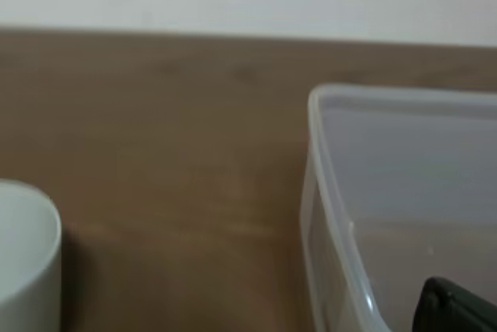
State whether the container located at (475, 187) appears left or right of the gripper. right
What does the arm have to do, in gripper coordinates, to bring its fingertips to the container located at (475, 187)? 19.6 centimetres right, 9.7 centimetres down, 19.6 centimetres forward.
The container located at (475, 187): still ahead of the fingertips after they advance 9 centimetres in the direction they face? Yes.
